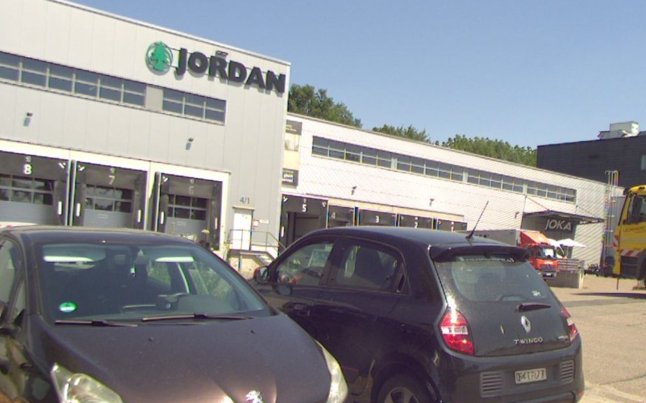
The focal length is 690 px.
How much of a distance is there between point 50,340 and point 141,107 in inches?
1256

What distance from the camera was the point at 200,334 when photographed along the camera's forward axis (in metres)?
3.60

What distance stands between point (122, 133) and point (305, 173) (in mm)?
14706

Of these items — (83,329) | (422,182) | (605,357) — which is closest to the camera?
(83,329)

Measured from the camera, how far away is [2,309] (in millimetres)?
3759

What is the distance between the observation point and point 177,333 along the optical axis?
11.6ft

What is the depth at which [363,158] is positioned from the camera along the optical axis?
53.0 meters

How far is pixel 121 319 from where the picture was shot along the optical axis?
348 centimetres

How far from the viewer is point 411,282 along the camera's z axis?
484 centimetres

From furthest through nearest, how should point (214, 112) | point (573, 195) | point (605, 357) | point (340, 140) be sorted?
point (573, 195), point (340, 140), point (214, 112), point (605, 357)

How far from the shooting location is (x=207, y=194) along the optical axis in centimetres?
3519

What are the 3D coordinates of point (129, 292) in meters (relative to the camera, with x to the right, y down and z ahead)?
(-1.38, 0.63, 4.96)

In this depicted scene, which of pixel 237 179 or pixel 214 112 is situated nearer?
pixel 237 179

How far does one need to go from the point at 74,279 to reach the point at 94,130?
28.5 metres

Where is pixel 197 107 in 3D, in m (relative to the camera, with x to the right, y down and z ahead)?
(-7.11, -5.10, 40.11)

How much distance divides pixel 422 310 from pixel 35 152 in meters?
29.1

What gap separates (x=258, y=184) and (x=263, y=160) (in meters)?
1.28

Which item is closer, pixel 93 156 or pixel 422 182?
pixel 93 156

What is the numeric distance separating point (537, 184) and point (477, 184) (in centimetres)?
801

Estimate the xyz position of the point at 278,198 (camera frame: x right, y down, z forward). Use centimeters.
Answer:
(-240, -14, 3838)

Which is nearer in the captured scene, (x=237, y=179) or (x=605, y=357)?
(x=605, y=357)

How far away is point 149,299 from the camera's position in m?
4.16

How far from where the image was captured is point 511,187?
6002 cm
